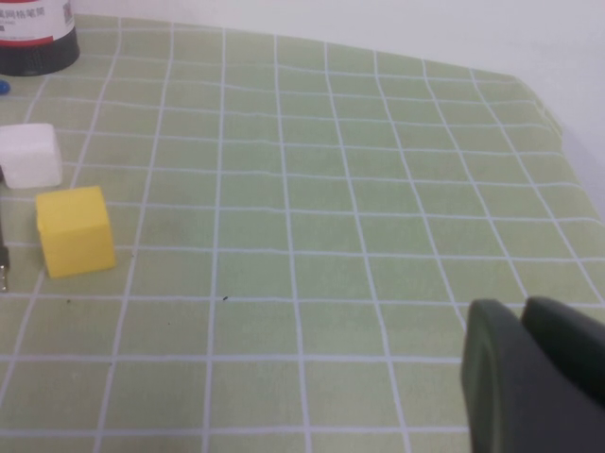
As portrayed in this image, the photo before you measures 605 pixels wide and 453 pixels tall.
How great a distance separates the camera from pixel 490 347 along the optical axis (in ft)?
0.342

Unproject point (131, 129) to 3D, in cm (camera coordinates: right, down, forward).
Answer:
(-12.7, -8.1, 44.5)

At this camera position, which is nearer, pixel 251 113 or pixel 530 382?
pixel 530 382

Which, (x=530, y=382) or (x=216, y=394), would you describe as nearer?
(x=530, y=382)

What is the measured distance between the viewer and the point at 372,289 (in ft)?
1.159

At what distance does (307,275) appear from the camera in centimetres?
35.5

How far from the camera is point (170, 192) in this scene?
0.395 metres

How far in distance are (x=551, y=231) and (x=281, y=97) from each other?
0.825ft

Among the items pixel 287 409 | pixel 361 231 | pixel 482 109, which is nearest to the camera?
pixel 287 409

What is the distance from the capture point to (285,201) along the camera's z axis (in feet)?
1.329

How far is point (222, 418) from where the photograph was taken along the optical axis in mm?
277

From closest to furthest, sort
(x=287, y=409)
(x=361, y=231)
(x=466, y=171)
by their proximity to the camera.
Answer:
1. (x=287, y=409)
2. (x=361, y=231)
3. (x=466, y=171)

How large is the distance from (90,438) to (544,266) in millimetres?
302

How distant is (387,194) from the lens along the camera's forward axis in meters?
0.427

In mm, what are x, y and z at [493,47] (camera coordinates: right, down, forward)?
(205, -191, 590)

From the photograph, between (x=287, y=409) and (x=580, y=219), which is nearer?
(x=287, y=409)

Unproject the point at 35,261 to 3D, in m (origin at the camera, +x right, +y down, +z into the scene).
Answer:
(-0.151, 0.017, 0.334)

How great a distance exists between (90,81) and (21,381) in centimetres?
29.5

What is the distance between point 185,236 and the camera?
1.198 ft

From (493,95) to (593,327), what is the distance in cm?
51.4

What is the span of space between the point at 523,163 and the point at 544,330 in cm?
42.0

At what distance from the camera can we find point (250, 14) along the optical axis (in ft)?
1.878

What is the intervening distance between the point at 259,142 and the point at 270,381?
22.2cm
